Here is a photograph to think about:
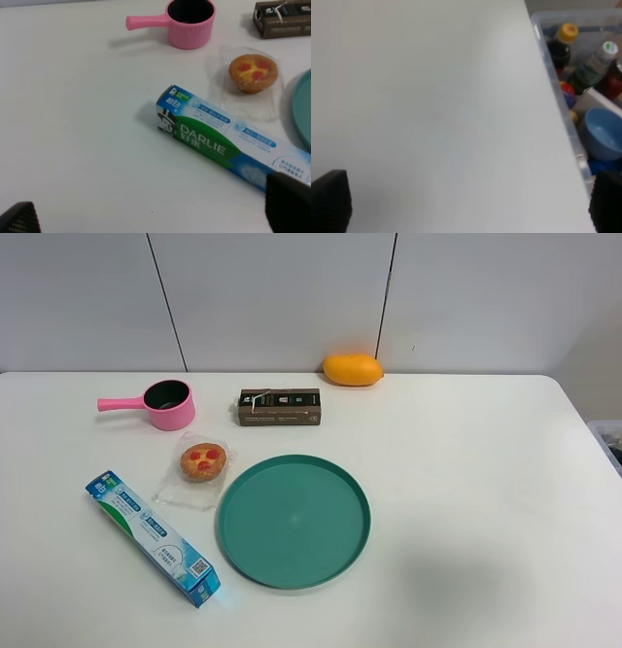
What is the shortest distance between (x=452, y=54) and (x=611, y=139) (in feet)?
1.289

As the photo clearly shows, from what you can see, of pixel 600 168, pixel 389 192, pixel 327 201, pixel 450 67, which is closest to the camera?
pixel 327 201

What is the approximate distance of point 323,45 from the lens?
1.528ft

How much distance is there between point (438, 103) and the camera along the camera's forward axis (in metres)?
0.441

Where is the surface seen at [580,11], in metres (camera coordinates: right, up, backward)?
(0.220, 0.203, -0.562)

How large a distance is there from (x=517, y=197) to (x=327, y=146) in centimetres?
26.3

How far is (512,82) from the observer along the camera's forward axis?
47.0cm

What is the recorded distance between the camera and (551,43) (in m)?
0.554

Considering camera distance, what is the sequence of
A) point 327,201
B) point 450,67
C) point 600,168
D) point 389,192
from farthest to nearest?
point 600,168, point 450,67, point 389,192, point 327,201

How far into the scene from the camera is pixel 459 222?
370mm

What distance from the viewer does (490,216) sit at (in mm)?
377

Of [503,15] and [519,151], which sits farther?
[503,15]

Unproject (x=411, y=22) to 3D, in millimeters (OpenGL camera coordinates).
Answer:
(-92, 164, -503)

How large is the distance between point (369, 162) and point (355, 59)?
0.172 m

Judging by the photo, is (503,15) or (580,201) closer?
(580,201)

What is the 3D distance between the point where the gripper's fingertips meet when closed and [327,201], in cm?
5.5

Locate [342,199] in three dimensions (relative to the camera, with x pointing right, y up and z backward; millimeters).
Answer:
(-46, -30, -110)

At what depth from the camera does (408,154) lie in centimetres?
40.2

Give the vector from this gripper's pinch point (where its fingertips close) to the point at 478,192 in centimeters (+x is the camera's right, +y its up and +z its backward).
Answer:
(1.3, -6.7, -26.9)

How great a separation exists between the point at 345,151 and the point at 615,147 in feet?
1.725

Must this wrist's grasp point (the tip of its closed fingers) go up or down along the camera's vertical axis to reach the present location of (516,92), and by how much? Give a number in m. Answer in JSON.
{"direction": "up", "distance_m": 0.072}

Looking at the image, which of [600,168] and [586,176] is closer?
[586,176]

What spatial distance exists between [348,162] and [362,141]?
3.3 centimetres

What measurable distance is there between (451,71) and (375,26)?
152 mm

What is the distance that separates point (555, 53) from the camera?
0.555m

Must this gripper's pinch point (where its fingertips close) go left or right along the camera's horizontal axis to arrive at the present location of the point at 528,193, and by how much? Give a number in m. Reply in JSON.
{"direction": "right", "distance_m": 0.080}

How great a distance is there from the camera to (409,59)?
47.0 cm
